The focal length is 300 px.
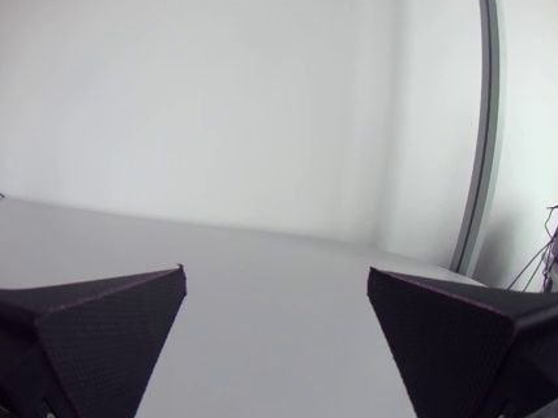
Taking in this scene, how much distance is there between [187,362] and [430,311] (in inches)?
11.79

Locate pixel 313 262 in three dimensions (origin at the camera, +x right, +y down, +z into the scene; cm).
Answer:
(7.4, 11.5, 62.7)

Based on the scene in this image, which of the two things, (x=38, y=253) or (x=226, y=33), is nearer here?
(x=38, y=253)

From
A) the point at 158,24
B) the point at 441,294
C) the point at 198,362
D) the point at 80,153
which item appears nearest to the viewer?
the point at 441,294

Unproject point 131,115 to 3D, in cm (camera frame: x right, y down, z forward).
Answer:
(-40.5, -25.4, 71.2)

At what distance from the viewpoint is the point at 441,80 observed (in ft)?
2.450

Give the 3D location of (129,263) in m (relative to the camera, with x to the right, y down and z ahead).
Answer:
(-0.276, 0.103, 0.496)

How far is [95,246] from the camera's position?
21.00 inches

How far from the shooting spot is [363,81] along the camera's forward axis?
74.0 centimetres

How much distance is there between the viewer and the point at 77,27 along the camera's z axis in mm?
623

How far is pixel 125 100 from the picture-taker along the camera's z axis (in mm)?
700

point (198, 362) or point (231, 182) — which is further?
point (231, 182)

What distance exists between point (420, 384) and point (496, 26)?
2.572 feet

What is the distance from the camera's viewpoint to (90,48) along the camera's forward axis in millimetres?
648

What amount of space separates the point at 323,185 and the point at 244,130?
25.9cm

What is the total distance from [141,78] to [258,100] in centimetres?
33.3

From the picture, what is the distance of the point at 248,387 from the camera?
26.8 centimetres

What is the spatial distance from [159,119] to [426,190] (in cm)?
79.9

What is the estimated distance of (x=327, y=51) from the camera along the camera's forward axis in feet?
2.343

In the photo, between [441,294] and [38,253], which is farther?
[38,253]

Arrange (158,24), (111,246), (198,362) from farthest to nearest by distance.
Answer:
(158,24)
(111,246)
(198,362)

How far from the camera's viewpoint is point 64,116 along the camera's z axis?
2.258ft

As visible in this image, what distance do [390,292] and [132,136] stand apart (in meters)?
0.803
